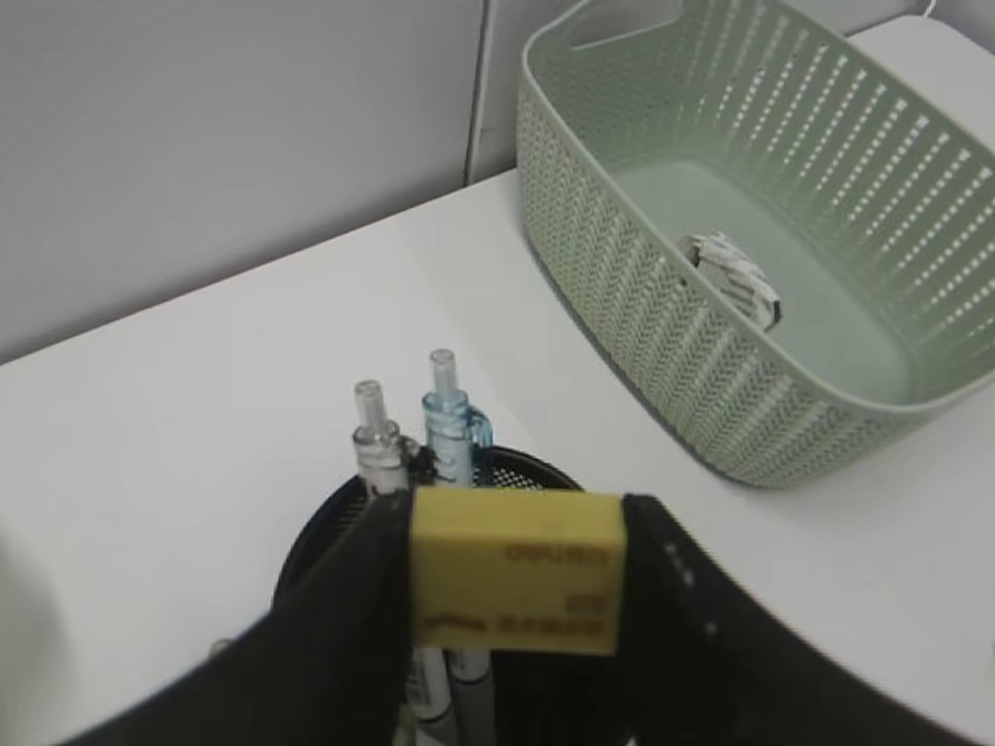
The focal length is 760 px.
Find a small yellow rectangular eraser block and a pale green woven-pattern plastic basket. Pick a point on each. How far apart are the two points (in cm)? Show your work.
Small yellow rectangular eraser block: pixel (516, 568), depth ≈ 10.5 cm
Pale green woven-pattern plastic basket: pixel (737, 104), depth ≈ 37.8 cm
Offset in the image plane ≈ 18.8 cm
Depth offset = 37.8 - 10.5 = 27.3 cm
Total distance = sqrt(offset in the image plane^2 + depth offset^2) = sqrt(18.8^2 + 27.3^2) = 33.1 cm
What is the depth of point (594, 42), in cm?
32.9
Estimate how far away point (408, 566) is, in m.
0.11
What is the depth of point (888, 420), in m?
0.23
